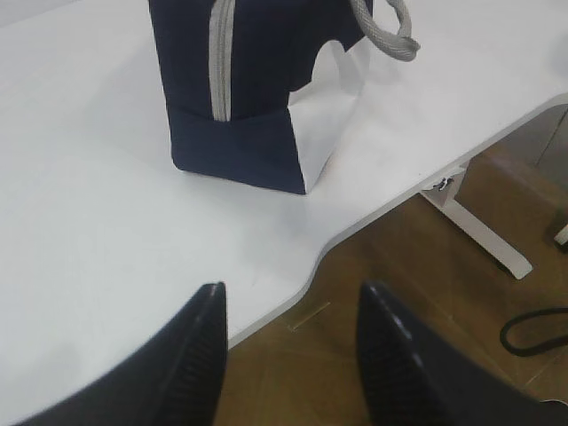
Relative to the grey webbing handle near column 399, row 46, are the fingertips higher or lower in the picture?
lower
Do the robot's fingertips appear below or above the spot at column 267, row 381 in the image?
above
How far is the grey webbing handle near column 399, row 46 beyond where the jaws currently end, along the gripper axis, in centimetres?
26.6
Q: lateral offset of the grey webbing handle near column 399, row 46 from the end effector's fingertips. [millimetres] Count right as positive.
87
